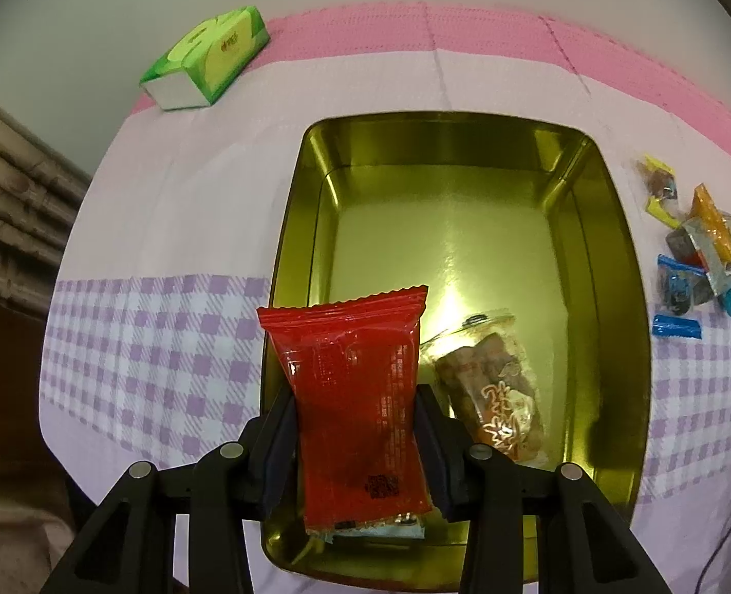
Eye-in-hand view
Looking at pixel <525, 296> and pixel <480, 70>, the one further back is pixel <480, 70>.
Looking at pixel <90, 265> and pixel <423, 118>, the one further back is pixel <90, 265>.
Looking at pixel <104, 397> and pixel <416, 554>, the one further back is pixel <104, 397>.
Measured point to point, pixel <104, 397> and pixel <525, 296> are 0.325 metres apart.
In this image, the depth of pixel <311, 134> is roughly 0.162 metres.
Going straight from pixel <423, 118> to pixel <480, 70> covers 0.149 metres.
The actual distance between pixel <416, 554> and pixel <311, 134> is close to 0.242 metres.
